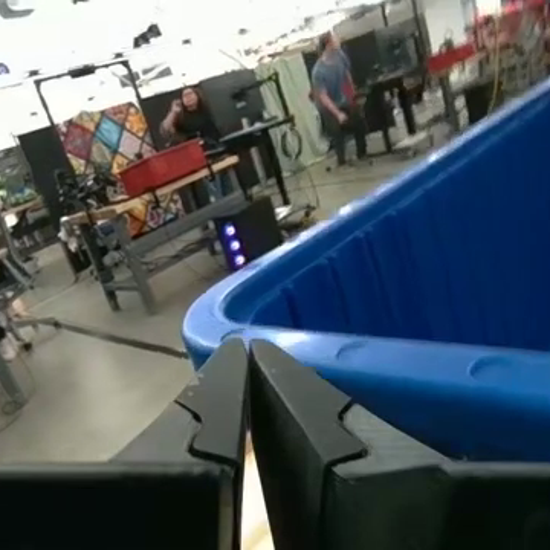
(1) How far left/right must the TCP travel to sit in line with the bin seen at column 451, row 306?
(a) left by 14.1 centimeters
(b) right by 14.1 centimeters
Solution: (b) right by 14.1 centimeters
(2) Distance from the jaw tips to the bin seen at column 451, row 306 along the approach axis?
(a) 18.9 centimeters
(b) 39.5 centimeters
(c) 9.1 centimeters
Solution: (a) 18.9 centimeters
